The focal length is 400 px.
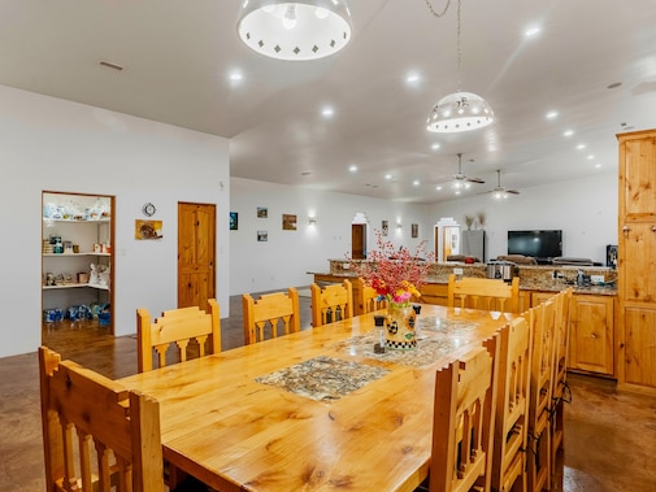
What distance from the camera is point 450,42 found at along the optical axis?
148 inches

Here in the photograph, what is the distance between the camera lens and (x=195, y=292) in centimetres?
634

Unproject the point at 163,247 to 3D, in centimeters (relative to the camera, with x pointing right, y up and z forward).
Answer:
(-243, -2, 584)

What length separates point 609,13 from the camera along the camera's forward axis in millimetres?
3456

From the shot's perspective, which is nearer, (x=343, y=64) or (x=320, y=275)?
(x=343, y=64)

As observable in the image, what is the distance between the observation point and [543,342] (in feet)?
6.70

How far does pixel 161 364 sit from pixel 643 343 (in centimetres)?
386

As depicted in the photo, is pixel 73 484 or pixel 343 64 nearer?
pixel 73 484

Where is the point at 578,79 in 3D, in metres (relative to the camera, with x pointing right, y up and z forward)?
(2.89, 1.92, 4.85)

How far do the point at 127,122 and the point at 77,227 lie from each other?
216 centimetres

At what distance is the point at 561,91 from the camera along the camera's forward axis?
5178mm

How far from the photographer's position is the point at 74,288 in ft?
21.3

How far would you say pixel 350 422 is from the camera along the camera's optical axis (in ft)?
4.03

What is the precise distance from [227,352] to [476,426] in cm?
114

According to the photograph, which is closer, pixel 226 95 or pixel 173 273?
pixel 226 95

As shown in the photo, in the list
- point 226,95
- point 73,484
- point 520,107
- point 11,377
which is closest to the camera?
point 73,484

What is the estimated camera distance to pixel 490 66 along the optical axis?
14.1ft

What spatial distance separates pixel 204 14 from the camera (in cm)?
318

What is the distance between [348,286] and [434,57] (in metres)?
2.55

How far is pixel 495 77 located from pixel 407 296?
11.7 feet

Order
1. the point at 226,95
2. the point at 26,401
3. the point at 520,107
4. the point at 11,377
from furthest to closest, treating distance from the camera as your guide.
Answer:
the point at 520,107 → the point at 226,95 → the point at 11,377 → the point at 26,401

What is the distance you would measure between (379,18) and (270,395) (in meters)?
3.12

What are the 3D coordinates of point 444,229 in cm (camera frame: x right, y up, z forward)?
(441, 63, 1562)
